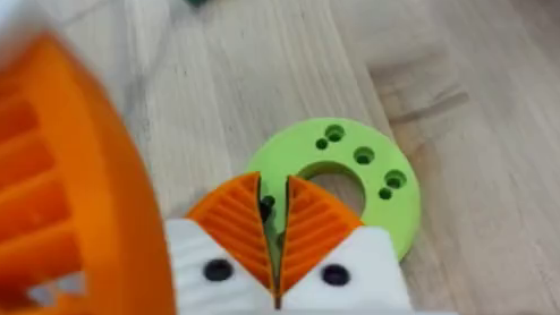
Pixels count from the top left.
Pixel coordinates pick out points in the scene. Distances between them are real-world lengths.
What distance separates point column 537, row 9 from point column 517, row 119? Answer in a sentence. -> Point column 537, row 9 and point column 517, row 119 are 7 centimeters apart.
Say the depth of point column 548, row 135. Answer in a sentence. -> Point column 548, row 135 has a depth from the camera of 22 centimeters.
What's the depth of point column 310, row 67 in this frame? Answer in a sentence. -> Point column 310, row 67 lies at roughly 25 centimeters from the camera.
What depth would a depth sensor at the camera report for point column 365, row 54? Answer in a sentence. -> The distance from the camera to point column 365, row 54 is 25 centimeters.
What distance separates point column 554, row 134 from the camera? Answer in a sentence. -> The camera is separated from point column 554, row 134 by 22 centimeters.
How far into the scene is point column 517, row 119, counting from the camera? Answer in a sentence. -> Measured from the camera, point column 517, row 119 is 22 centimeters away.
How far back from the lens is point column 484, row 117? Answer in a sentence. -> The estimated depth of point column 484, row 117 from the camera is 23 centimeters.
